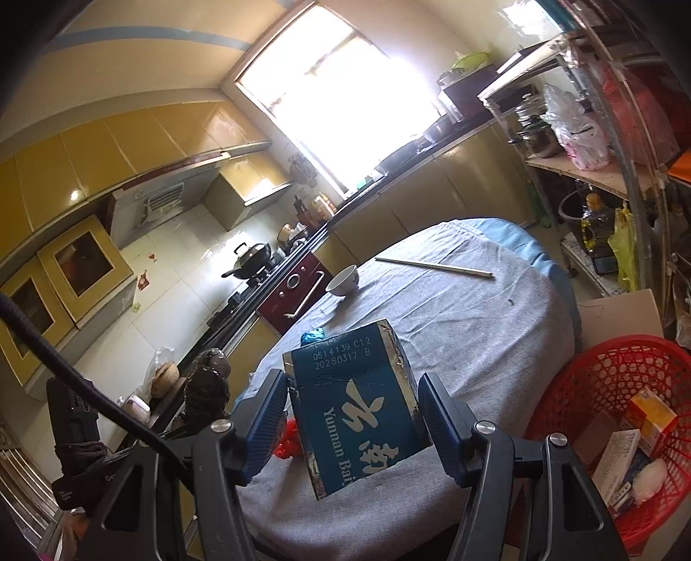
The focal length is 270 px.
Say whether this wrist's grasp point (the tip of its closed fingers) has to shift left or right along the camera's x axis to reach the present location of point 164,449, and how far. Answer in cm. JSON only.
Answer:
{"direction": "left", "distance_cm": 5.8}

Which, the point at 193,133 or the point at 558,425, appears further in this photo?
the point at 193,133

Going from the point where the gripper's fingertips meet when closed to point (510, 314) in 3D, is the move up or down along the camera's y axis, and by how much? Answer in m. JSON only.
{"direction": "up", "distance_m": 0.024}

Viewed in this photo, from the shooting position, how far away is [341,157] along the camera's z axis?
2090 millimetres

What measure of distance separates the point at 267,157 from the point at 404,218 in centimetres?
141.3

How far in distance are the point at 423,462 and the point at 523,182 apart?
164.3 cm

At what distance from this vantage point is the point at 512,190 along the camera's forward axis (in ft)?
4.175

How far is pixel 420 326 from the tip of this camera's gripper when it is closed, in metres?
0.323

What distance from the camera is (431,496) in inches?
7.56

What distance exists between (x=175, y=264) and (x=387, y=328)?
1.701 meters

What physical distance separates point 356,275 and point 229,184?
1386mm

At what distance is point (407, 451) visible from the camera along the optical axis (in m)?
0.097

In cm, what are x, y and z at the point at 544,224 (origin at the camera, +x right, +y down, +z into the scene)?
(118.5, -48.8, 124.0)

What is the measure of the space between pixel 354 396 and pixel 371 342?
2.6cm

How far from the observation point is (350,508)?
0.769 feet

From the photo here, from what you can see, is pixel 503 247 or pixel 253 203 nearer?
pixel 503 247

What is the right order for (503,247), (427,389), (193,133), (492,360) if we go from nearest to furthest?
(427,389), (492,360), (503,247), (193,133)

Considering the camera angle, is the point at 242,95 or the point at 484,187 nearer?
the point at 484,187

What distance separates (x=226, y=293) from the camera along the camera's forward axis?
5.328 ft

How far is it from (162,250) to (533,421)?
6.028 feet

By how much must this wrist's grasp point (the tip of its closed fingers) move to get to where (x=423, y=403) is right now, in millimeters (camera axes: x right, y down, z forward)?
(30, 6, -24)

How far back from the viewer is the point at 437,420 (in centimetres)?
8.9

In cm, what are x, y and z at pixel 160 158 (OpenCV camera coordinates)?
(-110.3, -85.5, 107.3)

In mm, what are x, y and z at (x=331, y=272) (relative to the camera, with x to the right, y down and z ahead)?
(-109, -194, 1613)

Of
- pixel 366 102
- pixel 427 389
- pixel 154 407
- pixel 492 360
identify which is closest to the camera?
pixel 427 389

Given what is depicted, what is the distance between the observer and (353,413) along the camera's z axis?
0.349 ft

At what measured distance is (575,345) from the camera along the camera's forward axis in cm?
23.9
